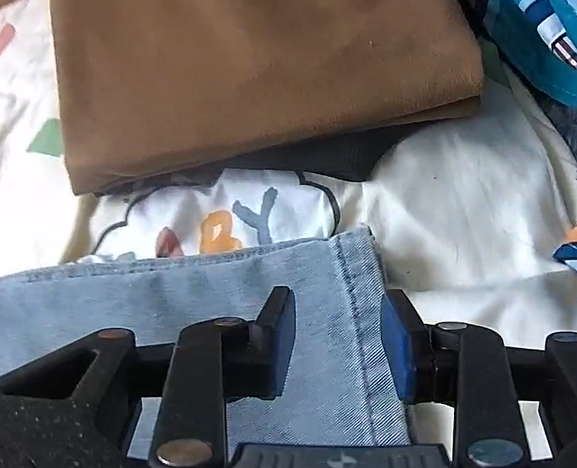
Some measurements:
Measured from the camera, is the surface at [7, 45] farther than the surface at [386, 207]?
yes

What's the range from the camera to the surface at [84, 76], in centimetres?
32.0 cm

Depth estimate for the surface at [293, 30], please. Use centimetres.
28.8 cm

Depth reading at the surface at [293, 63], in centimetres?
28.4 cm

